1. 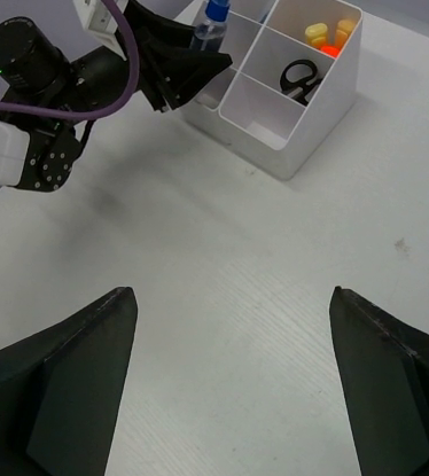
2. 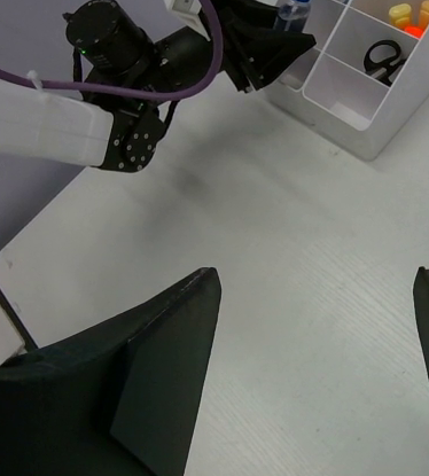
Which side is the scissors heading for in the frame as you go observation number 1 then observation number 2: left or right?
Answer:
right
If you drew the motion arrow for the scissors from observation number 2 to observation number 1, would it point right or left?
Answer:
left
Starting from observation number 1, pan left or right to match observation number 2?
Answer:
left
